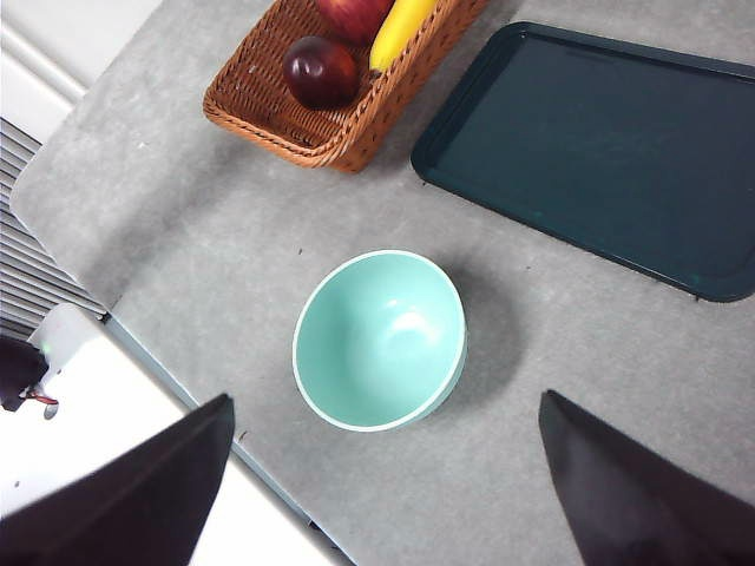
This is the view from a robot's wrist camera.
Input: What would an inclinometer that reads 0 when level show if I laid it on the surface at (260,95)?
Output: 63 deg
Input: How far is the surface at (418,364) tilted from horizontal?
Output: 5 deg
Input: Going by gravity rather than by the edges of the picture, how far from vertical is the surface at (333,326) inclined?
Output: 6 deg
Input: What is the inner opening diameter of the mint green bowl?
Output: 103 mm
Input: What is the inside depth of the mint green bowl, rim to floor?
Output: 69 mm
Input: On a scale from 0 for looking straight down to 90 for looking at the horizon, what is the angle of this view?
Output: 34 deg
